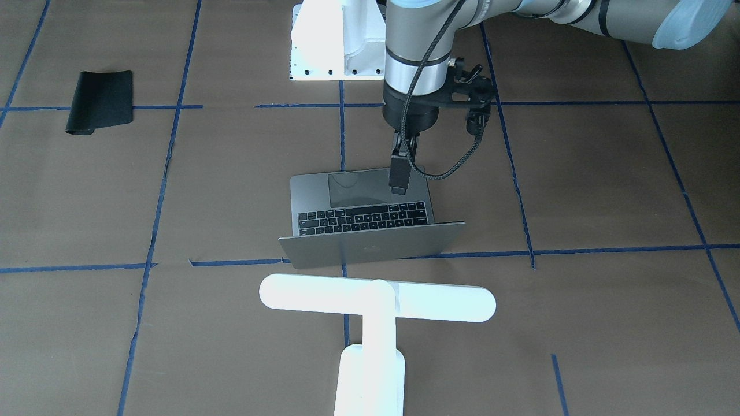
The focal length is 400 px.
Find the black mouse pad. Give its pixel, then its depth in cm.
(101, 99), 97.0 cm
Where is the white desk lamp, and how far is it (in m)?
(370, 379), 0.422 m
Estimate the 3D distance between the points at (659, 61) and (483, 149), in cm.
61.8
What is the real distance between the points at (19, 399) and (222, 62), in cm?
82.2
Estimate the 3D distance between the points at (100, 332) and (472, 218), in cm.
77.8
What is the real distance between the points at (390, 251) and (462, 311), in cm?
38.8
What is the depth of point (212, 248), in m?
0.836
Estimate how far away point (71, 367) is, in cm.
72.9
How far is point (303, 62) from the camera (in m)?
1.031
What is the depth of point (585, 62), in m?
1.090
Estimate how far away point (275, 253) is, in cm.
83.6
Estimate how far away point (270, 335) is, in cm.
76.8
